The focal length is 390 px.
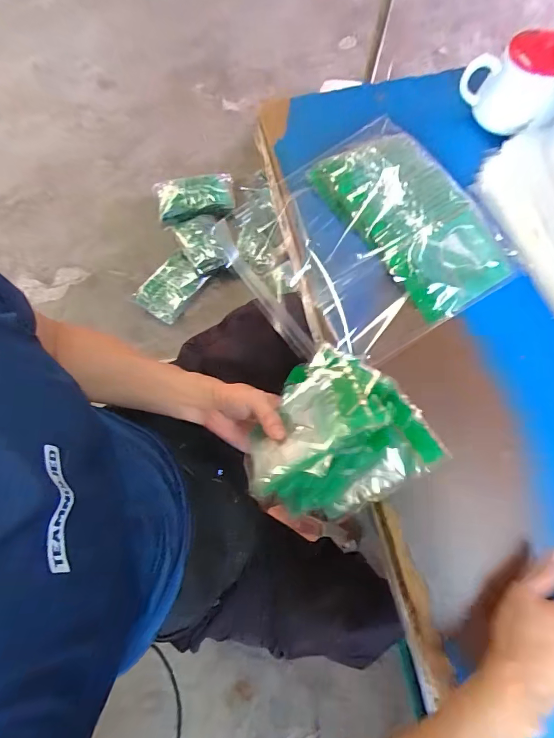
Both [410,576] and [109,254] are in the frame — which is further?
[109,254]

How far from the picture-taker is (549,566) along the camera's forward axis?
38.7 centimetres

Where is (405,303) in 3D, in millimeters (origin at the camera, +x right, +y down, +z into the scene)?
(166, -85, 506)

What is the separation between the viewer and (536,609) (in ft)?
1.198

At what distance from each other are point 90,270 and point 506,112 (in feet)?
4.297

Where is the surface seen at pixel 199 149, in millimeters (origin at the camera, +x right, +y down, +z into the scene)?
(-315, -897, 1592)

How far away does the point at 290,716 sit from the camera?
0.963m

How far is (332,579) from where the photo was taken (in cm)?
62.2

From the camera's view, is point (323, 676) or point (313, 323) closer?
point (313, 323)

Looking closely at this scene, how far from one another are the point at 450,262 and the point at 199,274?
3.115 feet

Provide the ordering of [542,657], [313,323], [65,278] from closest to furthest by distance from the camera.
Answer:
[542,657], [313,323], [65,278]

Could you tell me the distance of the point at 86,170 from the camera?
154.6 centimetres

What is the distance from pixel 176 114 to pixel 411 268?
1608mm

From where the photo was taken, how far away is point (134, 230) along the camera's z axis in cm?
142.8

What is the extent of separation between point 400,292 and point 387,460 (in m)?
0.230

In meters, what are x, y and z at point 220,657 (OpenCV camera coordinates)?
(-0.146, 0.742, 1.004)

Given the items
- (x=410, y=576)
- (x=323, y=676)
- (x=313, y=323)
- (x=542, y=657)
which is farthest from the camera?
(x=323, y=676)

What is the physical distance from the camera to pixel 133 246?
4.601 ft

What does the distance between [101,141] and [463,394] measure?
1.815 m

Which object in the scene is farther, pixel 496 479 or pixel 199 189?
pixel 199 189

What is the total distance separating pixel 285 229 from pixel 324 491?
0.378 metres

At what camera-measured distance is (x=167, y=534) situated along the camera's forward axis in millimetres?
424

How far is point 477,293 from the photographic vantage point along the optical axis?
1.635 ft
